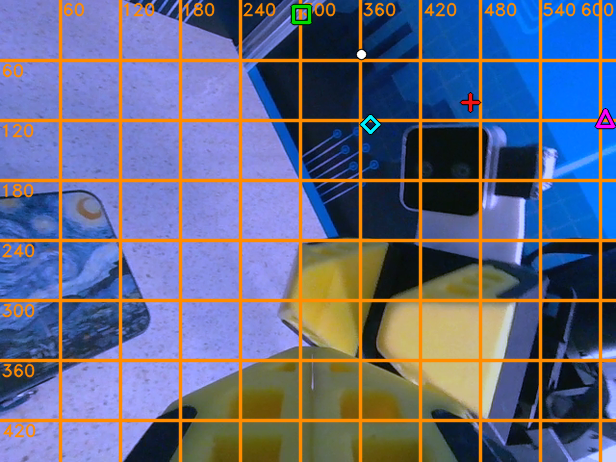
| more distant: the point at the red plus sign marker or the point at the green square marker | The point at the green square marker |
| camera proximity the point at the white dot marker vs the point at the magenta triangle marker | The point at the magenta triangle marker |
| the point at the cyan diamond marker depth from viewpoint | 0.720 m |
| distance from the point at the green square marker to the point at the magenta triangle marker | 0.552 m |
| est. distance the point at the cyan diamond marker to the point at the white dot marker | 0.132 m |
